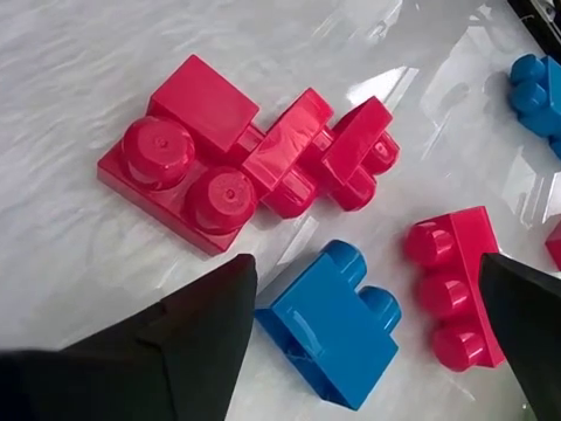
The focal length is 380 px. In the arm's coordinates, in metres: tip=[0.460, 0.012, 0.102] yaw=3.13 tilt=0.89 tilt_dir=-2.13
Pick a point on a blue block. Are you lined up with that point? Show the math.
Blue block: at (330, 322)
Spot straight below the gripper: (267, 303)
Offset right in the image ≈ 0.030 m
Offset up in the image ≈ -0.007 m
Image right, in the arm's axes = (cos(yaw), sin(yaw)) = (cos(3.13), sin(3.13)) = (-1.000, 0.012)
Image up, in the arm's axes = (-sin(yaw), cos(yaw)) = (-0.012, -1.000)
Move = offset right × image right + offset up × image up = 0.030 × (-1.000, 0.012) + (-0.007) × (-0.012, -1.000) = (-0.030, 0.007) m
Target = tip + move = (0.460, 0.012) + (-0.030, 0.007) = (0.430, 0.019) m
Distance to move = √((-0.030)² + 0.007²) = 0.031 m
Lined up (within 0.02 m)? 0.031 ≥ 0.02, so no
